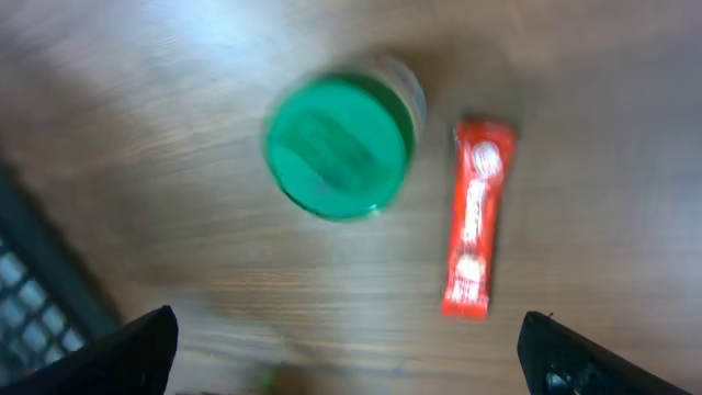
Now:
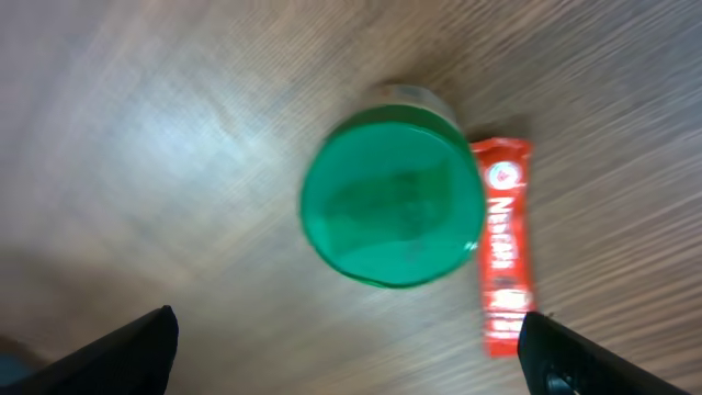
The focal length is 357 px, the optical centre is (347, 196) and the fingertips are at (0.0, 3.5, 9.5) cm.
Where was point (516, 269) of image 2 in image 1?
[479, 242]
